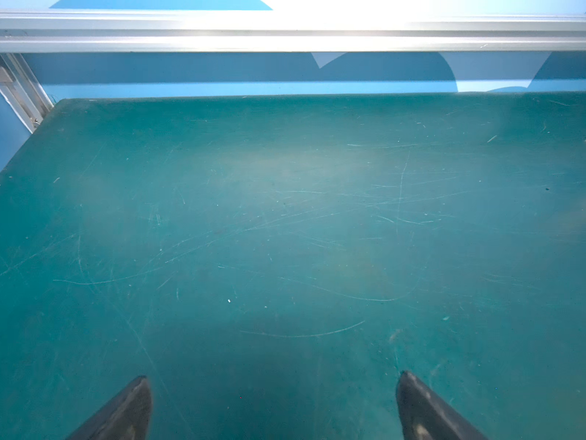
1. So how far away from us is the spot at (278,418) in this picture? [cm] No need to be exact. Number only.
13
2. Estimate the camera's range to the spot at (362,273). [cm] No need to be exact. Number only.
19
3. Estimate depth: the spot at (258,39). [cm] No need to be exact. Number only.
29
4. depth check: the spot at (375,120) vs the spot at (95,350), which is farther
spot at (375,120)
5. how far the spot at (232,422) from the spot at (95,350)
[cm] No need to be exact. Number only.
10
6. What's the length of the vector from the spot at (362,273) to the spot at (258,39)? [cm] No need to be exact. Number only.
27
